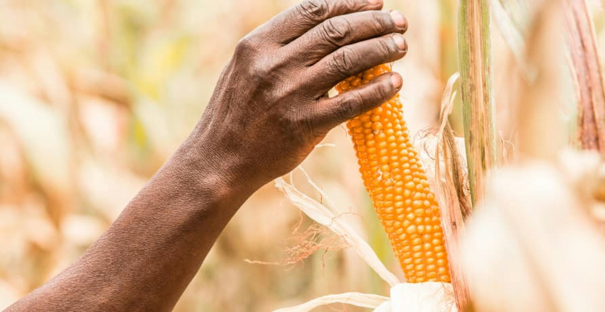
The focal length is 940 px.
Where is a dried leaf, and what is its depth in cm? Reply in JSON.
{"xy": [336, 227], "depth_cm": 75.2}
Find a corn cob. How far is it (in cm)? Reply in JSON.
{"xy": [397, 186], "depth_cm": 66.1}
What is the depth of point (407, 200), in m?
0.66
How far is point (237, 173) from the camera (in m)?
0.72
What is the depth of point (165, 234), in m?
0.73
